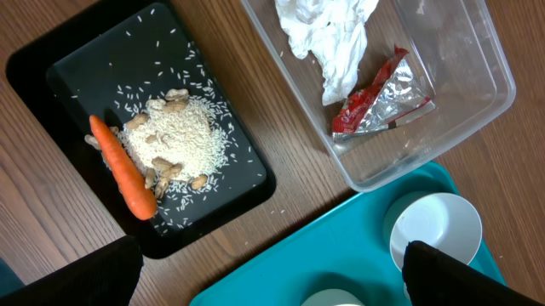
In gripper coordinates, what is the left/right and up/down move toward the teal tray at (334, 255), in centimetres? Aligning the claw with the teal tray at (334, 255) in the gripper's own frame takes 8.5 cm right and 22.6 cm down.
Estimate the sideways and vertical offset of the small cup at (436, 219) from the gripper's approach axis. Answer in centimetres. The in-plane displacement from the gripper axis to the small cup at (436, 219) amounts to 22.5 cm right and 17.7 cm down.
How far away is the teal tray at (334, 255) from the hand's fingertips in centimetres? The teal tray at (334, 255) sits 32.3 cm from the gripper's fingertips.
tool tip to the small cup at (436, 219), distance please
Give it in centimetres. The small cup at (436, 219) is located 36.8 cm from the end effector's fingertips.
